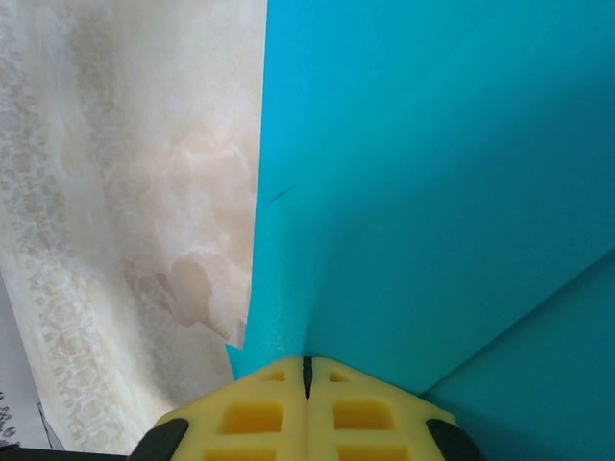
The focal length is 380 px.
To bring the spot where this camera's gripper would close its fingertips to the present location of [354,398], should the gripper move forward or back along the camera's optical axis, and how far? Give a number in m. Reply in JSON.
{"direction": "back", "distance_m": 0.023}

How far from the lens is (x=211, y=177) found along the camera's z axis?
10.6cm

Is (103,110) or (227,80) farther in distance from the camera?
(103,110)

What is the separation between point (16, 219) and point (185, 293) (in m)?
0.293

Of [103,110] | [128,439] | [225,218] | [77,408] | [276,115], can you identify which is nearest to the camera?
[276,115]

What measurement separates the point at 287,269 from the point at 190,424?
0.131ft

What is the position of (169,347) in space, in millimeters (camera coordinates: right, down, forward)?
(-58, 47, 157)

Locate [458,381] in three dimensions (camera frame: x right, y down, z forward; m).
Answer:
(0.027, 0.026, 0.067)

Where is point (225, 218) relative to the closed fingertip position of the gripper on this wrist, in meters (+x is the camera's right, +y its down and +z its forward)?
(-0.024, -0.040, 0.013)

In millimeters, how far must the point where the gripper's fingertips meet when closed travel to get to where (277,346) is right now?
13

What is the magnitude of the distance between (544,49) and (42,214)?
30.0cm

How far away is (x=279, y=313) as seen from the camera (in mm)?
98

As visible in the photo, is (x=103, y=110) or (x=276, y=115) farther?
(x=103, y=110)

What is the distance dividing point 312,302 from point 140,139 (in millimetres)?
88

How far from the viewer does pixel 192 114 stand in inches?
4.15

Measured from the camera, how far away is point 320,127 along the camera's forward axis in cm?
7.5

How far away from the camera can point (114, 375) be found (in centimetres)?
22.9

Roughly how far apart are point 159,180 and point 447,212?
10.0 cm

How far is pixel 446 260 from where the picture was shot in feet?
0.208

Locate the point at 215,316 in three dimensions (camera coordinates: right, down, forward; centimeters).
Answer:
(-3.0, 2.7, 12.4)

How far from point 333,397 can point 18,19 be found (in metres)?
0.239

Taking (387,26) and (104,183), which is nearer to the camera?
(387,26)

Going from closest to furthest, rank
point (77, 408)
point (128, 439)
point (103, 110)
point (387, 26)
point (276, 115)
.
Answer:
point (387, 26), point (276, 115), point (103, 110), point (128, 439), point (77, 408)

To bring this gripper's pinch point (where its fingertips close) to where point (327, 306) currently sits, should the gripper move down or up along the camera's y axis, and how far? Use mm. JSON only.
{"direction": "up", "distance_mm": 19}

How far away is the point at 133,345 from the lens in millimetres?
191

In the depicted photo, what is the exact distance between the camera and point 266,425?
72 millimetres

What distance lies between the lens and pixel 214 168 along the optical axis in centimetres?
10.4
